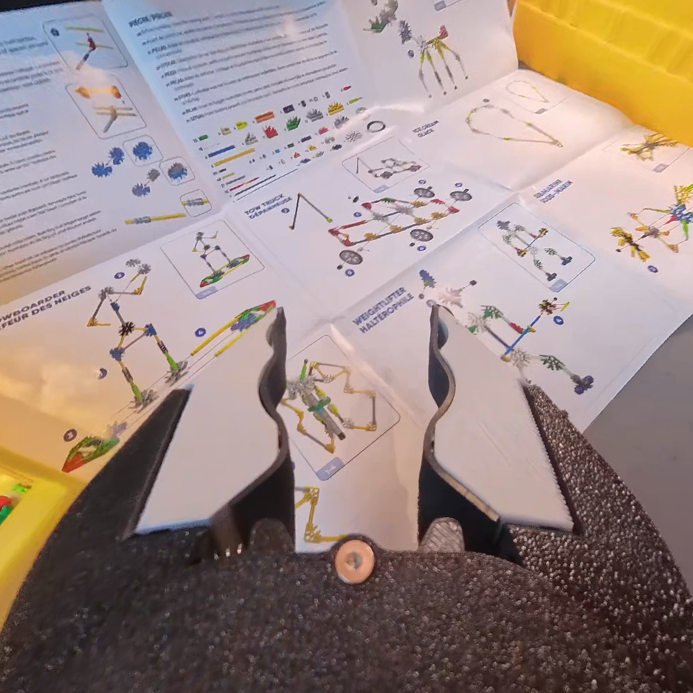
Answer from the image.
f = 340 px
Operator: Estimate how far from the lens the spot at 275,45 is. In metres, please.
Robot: approximately 0.285 m
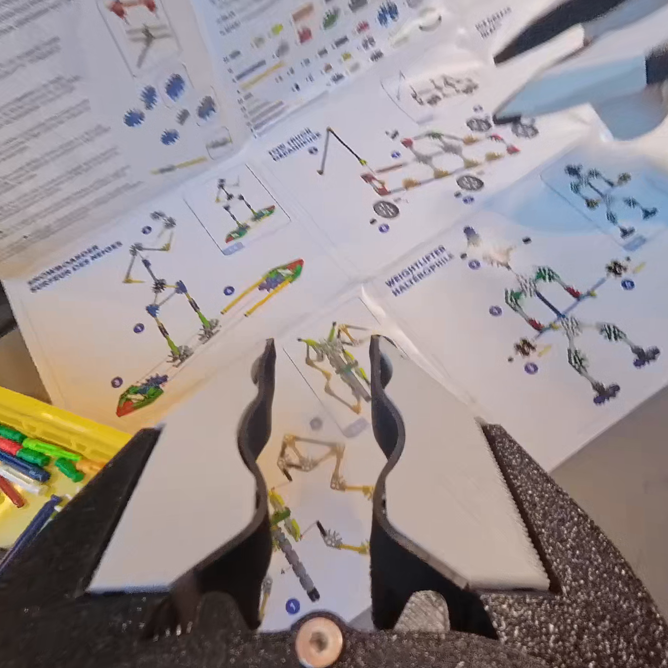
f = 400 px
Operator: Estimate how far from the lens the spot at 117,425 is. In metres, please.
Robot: approximately 0.224 m
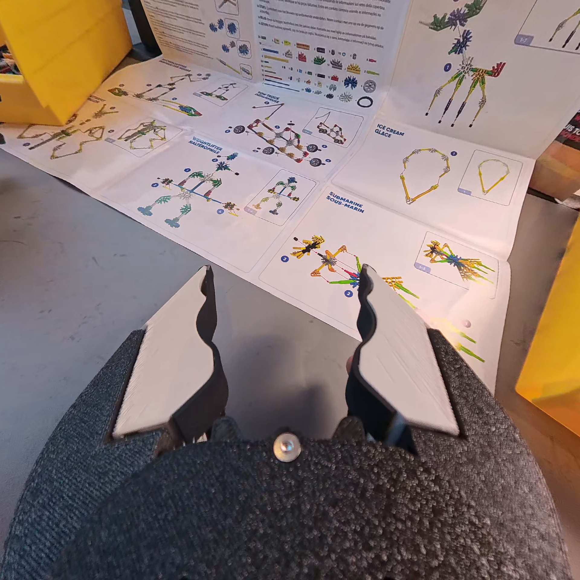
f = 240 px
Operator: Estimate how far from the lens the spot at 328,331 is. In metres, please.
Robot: approximately 0.181 m
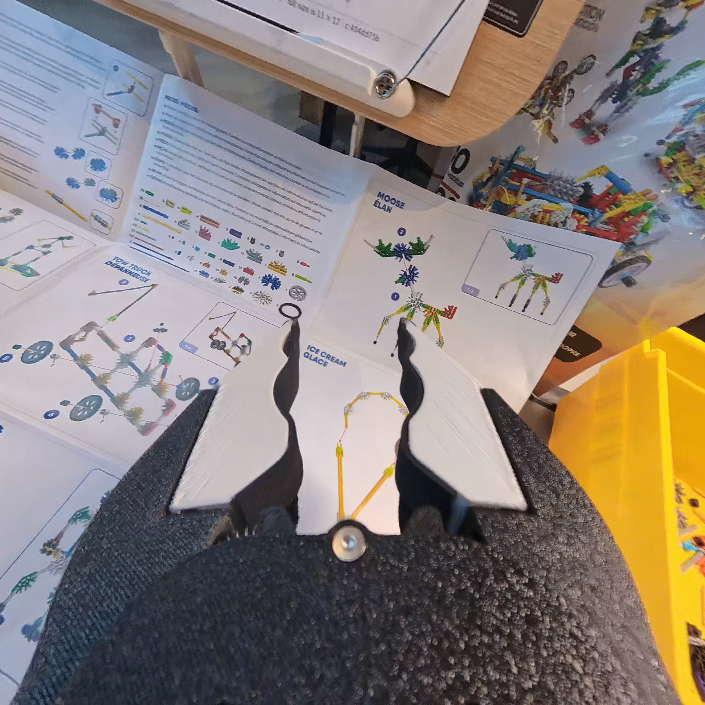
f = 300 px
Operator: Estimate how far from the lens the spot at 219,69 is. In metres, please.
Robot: approximately 2.033 m
